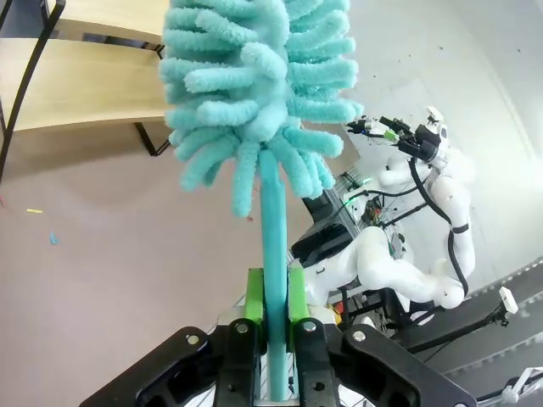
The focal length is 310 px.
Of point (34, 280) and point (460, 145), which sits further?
point (460, 145)

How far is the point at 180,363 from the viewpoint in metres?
0.091

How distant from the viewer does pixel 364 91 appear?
3183 millimetres

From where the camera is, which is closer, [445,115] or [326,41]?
[326,41]

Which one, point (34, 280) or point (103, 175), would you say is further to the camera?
point (103, 175)

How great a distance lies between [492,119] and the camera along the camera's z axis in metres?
2.617

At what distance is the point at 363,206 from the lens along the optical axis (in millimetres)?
2097

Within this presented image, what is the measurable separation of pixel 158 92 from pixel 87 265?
36.2 centimetres

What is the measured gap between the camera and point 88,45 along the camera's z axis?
0.452 m

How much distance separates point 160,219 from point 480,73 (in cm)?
343.2

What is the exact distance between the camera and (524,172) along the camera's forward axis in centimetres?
258.7

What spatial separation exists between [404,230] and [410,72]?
69.89 inches

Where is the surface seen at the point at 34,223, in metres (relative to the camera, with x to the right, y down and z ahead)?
(-0.396, 0.025, 0.405)

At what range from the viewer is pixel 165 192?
686 millimetres

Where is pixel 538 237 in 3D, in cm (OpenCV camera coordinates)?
(320.8, 35.4, 269.2)

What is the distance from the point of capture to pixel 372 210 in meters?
2.353

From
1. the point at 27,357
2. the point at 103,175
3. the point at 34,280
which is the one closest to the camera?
the point at 27,357

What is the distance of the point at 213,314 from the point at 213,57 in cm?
61.6

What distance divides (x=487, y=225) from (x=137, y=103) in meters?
3.701

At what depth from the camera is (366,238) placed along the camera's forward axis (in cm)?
101.8

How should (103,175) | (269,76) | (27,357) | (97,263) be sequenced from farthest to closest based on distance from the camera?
1. (103,175)
2. (97,263)
3. (27,357)
4. (269,76)

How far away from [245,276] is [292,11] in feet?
2.379

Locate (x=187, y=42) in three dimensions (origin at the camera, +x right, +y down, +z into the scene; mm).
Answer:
(-28, -55, 89)
